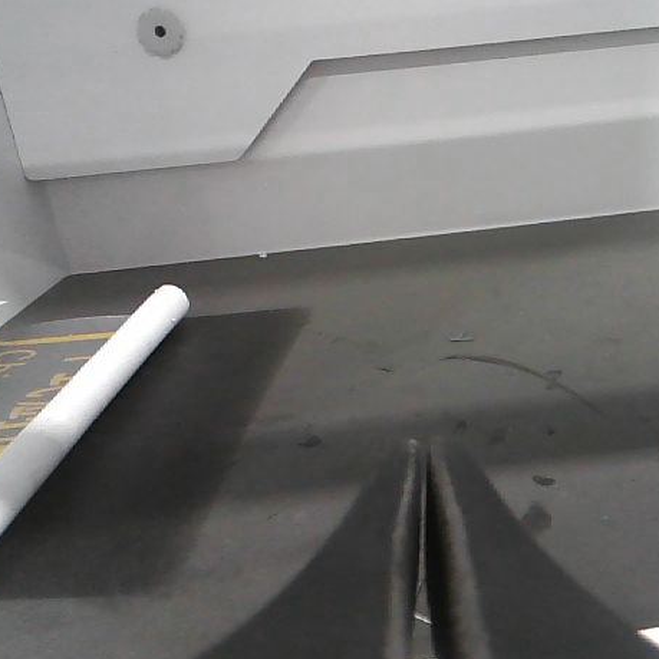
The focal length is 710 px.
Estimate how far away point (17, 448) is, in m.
0.444
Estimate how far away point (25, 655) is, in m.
0.331
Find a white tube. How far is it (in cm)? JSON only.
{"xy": [23, 467], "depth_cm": 43.5}
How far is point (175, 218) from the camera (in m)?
0.950
